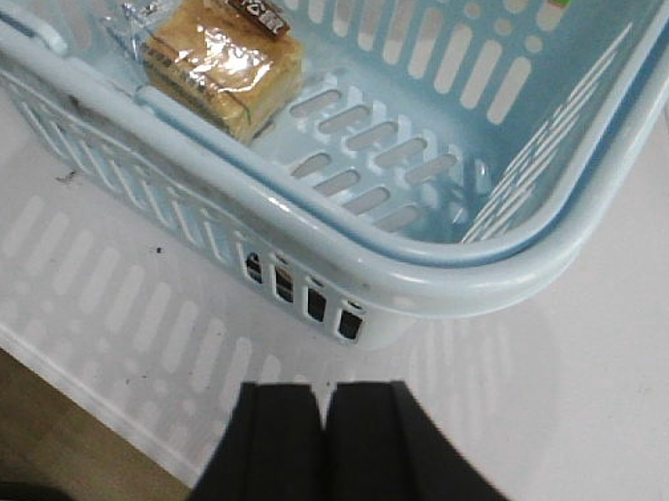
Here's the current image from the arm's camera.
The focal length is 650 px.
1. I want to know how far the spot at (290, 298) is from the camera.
That's 34.8 cm.
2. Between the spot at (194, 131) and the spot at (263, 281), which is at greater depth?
That's the spot at (263, 281).
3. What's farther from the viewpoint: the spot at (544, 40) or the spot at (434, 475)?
Probably the spot at (544, 40).
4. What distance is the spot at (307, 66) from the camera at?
Close to 44.3 cm.
